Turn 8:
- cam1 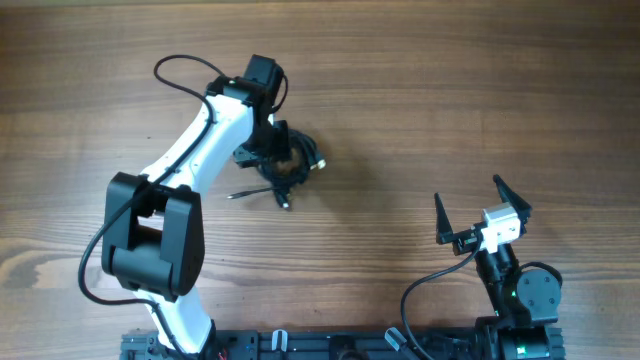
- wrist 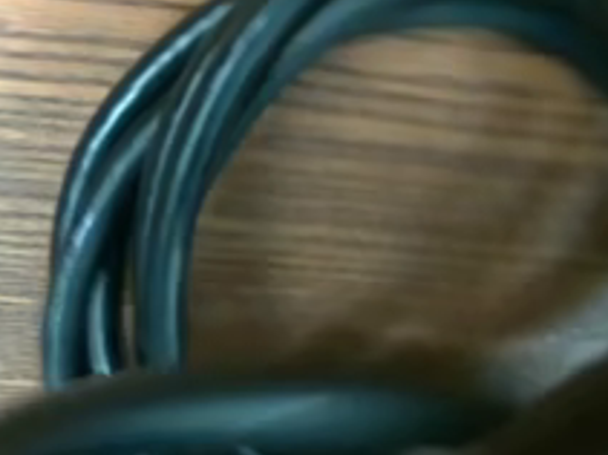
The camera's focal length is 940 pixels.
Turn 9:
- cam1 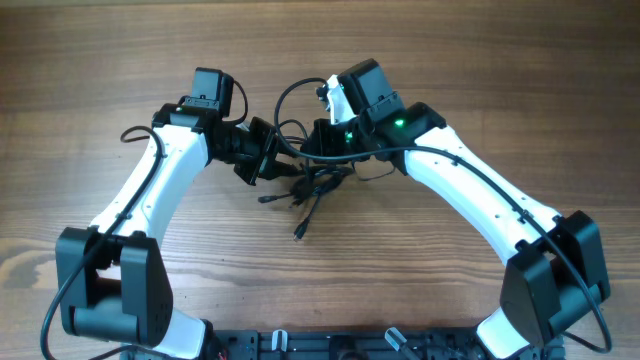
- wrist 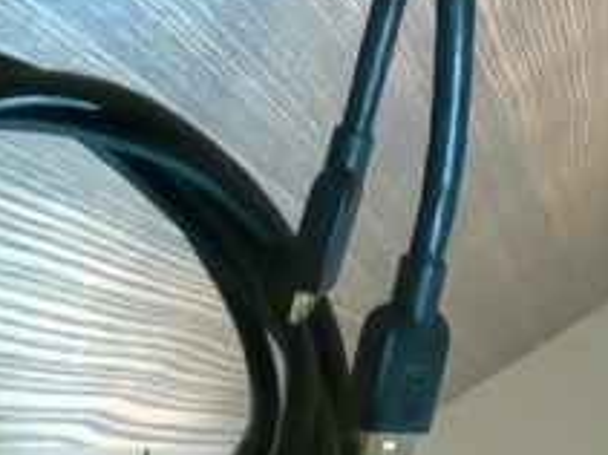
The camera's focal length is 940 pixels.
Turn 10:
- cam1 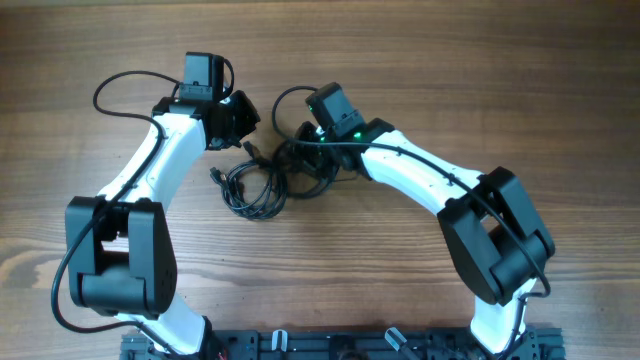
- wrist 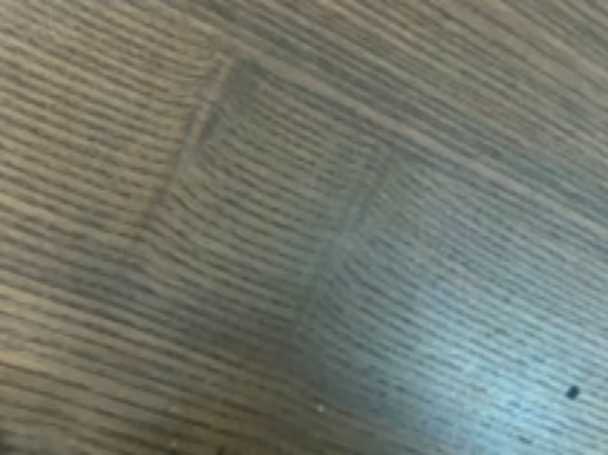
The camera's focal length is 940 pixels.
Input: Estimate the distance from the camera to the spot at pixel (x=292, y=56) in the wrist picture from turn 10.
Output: 6.7 inches
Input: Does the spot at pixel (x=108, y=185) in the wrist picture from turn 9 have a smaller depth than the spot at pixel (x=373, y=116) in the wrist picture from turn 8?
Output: no
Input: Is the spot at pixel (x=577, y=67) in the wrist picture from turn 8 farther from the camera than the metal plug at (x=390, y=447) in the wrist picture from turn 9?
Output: no
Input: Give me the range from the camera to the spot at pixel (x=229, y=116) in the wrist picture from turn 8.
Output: 4.6 inches
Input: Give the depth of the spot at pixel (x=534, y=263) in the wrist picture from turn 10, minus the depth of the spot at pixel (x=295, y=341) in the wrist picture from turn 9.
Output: 2.1 inches
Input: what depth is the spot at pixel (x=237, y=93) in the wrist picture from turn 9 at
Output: 10.7 inches
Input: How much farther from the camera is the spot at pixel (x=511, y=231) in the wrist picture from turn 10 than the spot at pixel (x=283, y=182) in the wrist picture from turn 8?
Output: 2.4 inches
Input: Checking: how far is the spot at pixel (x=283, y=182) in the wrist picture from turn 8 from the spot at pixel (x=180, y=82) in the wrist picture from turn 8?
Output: 1.0 inches
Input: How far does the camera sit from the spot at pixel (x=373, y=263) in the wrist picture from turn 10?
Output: 7.3 inches
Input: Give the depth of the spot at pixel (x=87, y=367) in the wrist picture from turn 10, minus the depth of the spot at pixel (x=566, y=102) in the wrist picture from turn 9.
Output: -9.8 inches
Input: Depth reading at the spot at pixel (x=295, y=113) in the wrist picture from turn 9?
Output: 11.8 inches
